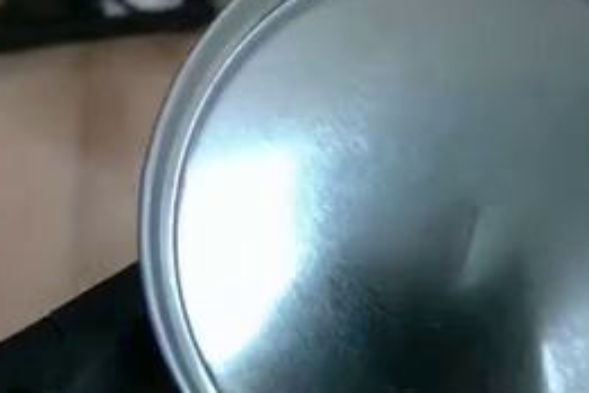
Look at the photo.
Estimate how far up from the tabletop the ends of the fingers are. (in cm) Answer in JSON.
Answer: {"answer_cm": 28.3}
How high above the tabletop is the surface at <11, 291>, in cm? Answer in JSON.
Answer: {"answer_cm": 0.0}
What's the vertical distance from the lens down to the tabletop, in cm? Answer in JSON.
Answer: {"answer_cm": 38.3}
